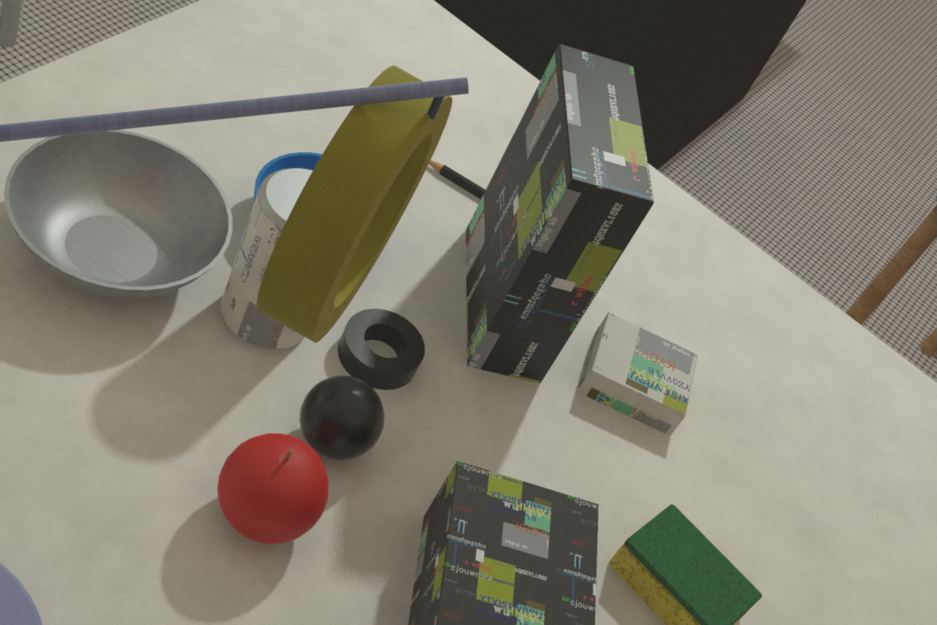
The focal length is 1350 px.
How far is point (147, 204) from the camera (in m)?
0.992
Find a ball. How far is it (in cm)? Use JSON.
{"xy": [342, 418], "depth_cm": 87.3}
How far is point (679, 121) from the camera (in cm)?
224.5
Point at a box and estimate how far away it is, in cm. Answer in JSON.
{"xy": [555, 214], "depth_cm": 90.0}
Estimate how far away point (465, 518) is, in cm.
83.3
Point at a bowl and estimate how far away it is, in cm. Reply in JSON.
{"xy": [118, 213], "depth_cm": 98.4}
